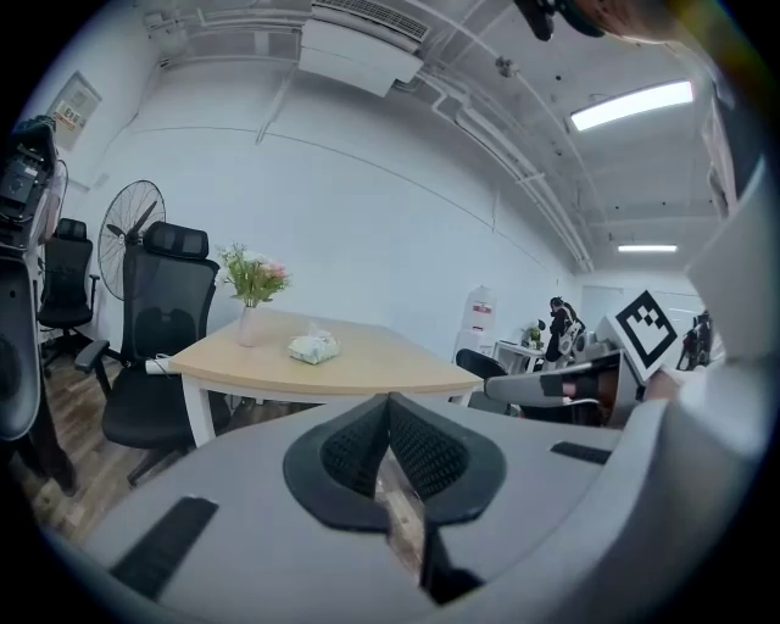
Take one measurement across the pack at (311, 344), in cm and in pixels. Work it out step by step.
Real span ~ 10.7 cm
Endpoints: (303, 334), (323, 361)
Span in pixels = sqrt((323 - 303)**2 + (361 - 334)**2) = 34 px
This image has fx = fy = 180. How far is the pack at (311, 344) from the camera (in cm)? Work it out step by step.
Distance from the camera = focal length * real span / span in pixels = 180 * 10.7 / 34 = 56.6 cm
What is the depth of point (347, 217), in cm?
139.5
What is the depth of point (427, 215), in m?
1.696
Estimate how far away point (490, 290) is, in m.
1.857
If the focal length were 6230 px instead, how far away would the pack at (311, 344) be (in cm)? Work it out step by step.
Distance from the camera = focal length * real span / span in pixels = 6230 * 10.7 / 34 = 1960.6 cm
